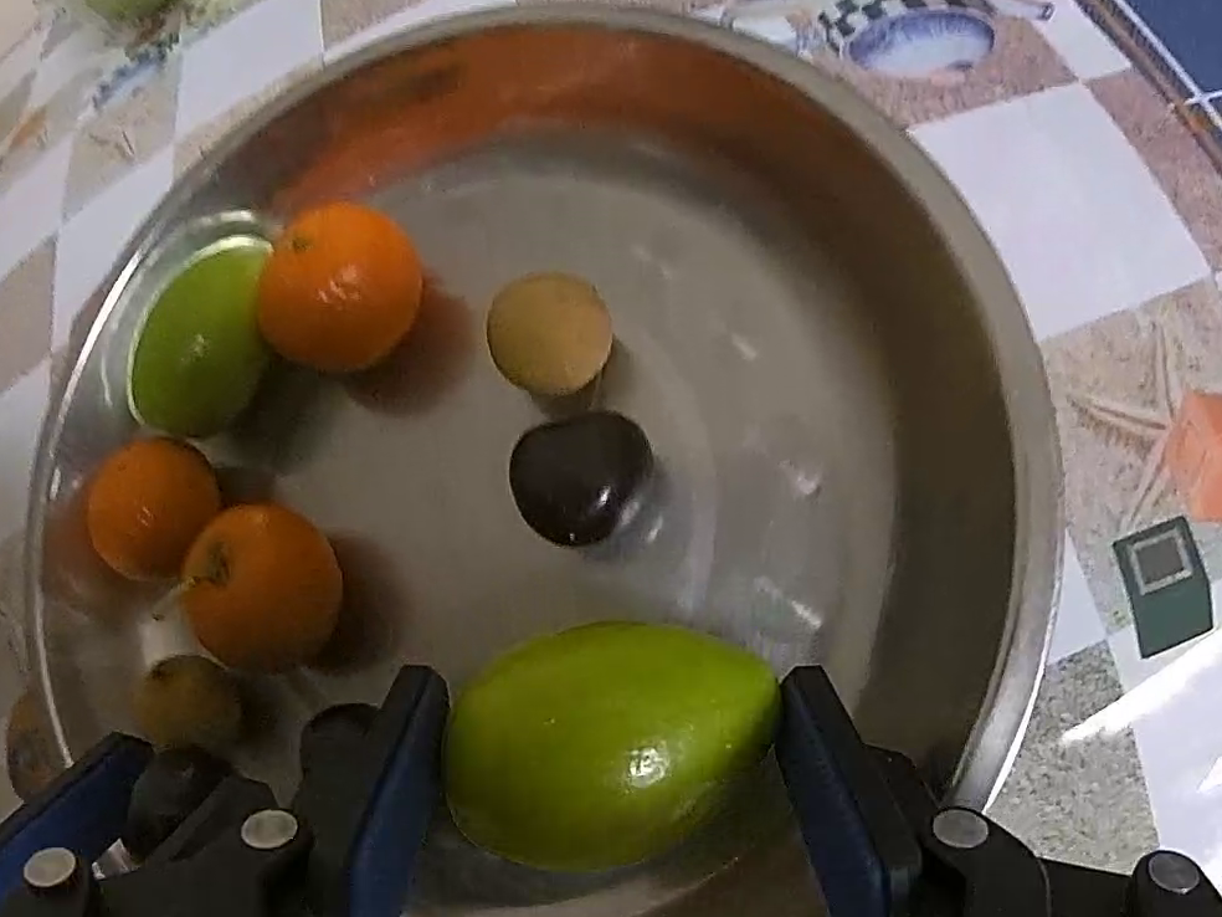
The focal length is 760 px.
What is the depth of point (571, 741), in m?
0.10
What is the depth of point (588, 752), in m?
0.10
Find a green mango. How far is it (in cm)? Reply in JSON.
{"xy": [609, 758], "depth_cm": 9.9}
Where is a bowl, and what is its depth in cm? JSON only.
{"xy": [1007, 406], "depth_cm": 10.8}
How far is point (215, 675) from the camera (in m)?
0.15
